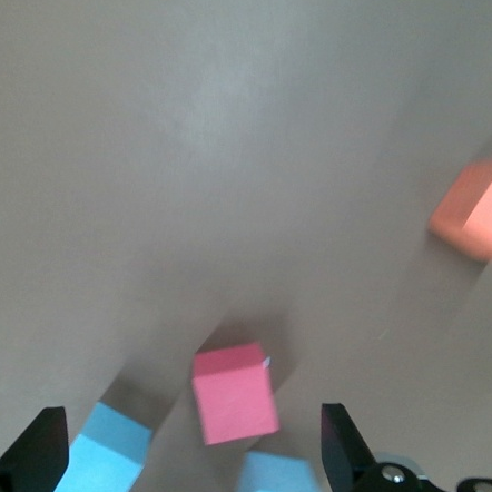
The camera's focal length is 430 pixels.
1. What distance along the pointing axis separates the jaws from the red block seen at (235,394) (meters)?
Around 0.18 m to go.
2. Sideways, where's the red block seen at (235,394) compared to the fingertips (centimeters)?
It's 2 cm right.
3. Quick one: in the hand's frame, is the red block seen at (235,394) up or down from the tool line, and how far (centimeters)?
You'd move 7 cm down.
